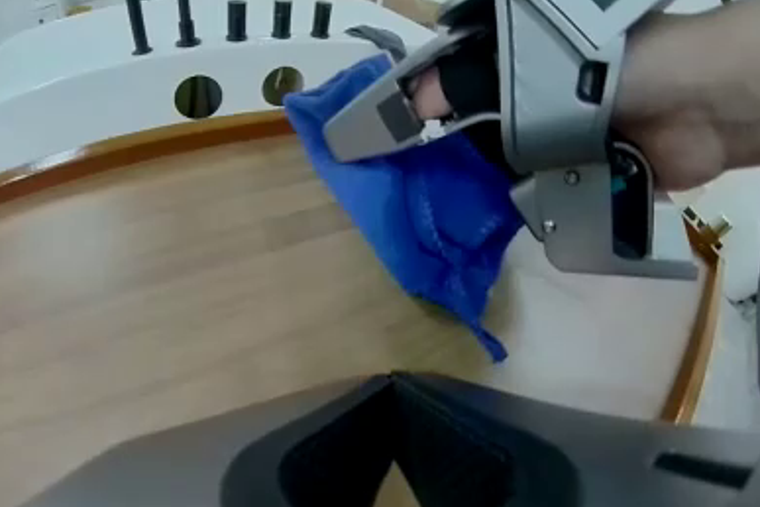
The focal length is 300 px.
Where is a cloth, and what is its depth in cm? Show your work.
Pixel: (431, 215)
Endpoints: (373, 248), (473, 146)
Span in the image = √((473 − 373)² + (248 − 146)²) = 143 px
True span ≈ 7.0 cm
Depth = focal length × true span / span in the image = 300 × 7.0 / 143 = 14.7 cm
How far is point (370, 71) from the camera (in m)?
0.15
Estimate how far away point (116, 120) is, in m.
0.48
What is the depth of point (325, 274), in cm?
14.2
